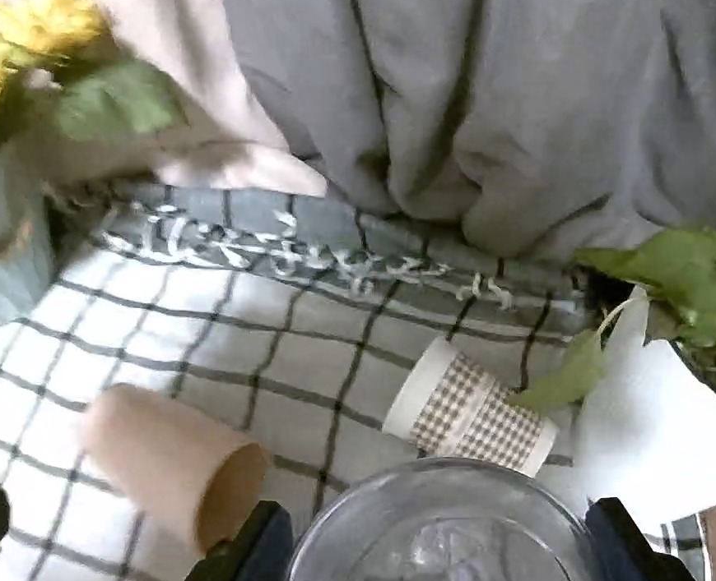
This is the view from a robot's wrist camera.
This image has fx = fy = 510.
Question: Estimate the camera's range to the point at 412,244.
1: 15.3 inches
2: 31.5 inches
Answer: 1

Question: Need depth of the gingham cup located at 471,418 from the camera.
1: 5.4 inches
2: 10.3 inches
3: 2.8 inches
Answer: 2

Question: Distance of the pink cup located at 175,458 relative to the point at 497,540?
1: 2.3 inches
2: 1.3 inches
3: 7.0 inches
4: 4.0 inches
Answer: 3

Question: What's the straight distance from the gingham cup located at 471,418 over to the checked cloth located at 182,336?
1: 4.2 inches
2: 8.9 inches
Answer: 2

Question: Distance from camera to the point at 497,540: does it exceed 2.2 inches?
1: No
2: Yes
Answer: 2

